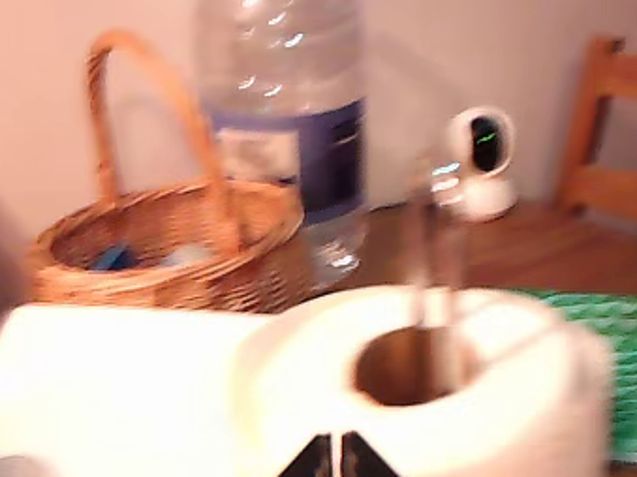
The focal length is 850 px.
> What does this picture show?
A slightly blurry close view of a white paper roll in front of a wicker basket, a large clear plastic bottle and a small white camera-like device on a wooden surface.
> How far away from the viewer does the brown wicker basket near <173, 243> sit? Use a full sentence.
From the lens, the brown wicker basket near <173, 243> is about 29.2 inches away.
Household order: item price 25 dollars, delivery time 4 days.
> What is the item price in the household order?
The item price is 25 dollars.
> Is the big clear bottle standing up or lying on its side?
The bottle is standing upright.
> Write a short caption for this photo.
Cluttered wooden tabletop, seen up close
